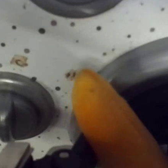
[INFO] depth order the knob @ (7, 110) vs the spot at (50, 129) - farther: the spot at (50, 129)
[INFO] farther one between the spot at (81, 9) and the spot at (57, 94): the spot at (57, 94)
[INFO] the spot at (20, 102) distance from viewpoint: 16.5 centimeters
